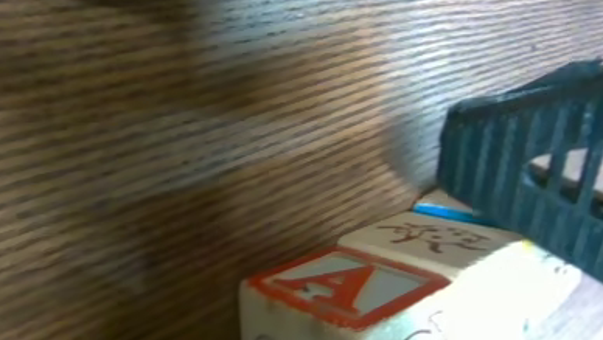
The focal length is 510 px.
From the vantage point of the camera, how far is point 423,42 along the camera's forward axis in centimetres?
13.4

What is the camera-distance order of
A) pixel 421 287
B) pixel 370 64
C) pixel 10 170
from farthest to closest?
pixel 370 64, pixel 421 287, pixel 10 170

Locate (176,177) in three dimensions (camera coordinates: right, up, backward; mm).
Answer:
(-22, -1, -86)

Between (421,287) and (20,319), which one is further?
(421,287)

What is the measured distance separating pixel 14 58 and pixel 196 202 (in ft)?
0.13

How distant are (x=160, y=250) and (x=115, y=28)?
0.123ft

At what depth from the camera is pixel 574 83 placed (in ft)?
0.30

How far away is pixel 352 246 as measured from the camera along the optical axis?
0.379 feet

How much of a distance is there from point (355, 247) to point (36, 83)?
0.243ft

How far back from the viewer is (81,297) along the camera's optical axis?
0.07 metres

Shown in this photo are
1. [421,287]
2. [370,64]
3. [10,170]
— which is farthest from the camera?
[370,64]

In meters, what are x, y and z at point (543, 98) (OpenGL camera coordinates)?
(0.041, 0.012, -0.094)

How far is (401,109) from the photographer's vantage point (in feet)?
0.43

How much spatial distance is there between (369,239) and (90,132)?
68 millimetres

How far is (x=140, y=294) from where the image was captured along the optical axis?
0.08m

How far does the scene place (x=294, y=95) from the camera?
104mm

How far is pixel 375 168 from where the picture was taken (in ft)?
0.41

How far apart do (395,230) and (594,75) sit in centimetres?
4.9

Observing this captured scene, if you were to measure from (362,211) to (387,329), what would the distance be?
43 millimetres

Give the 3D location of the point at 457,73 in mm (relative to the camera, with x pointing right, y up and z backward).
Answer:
(42, 26, -147)

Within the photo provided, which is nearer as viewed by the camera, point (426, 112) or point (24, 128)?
point (24, 128)

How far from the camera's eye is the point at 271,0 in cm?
9.7
